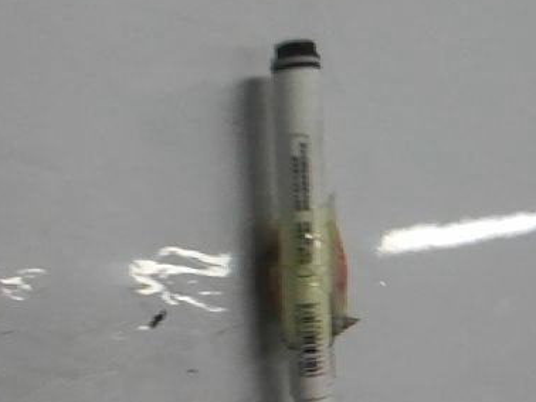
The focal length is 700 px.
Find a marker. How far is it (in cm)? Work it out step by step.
Pixel: (306, 214)
Edges: (280, 256), (334, 254)
Apparent size = sqrt((334 - 280)^2 + (256 - 254)^2) = 54 px
Actual size ≈ 1.8 cm
Distance from the camera = focal length * actual size / apparent size = 700 * 1.8 / 54 = 23.3 cm
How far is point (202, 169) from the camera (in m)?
0.231
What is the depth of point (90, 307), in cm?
22.1
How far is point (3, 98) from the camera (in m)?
0.207
